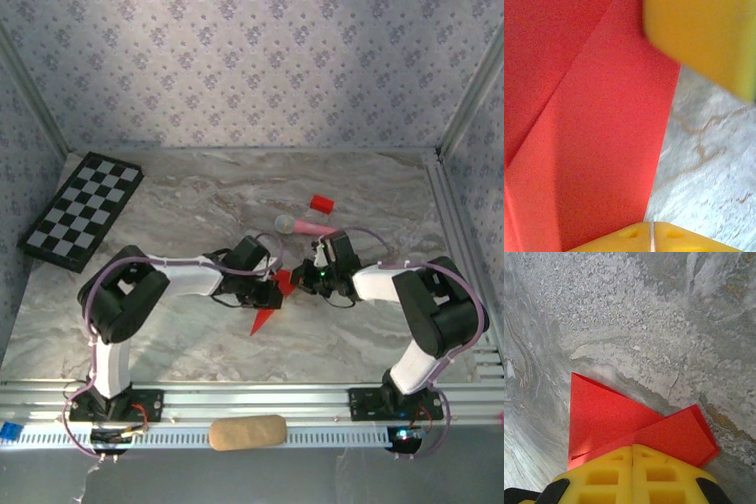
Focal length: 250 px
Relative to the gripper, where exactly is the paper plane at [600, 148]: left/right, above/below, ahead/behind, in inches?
left by 0.6 inches, up by 1.5 inches and back by 0.1 inches
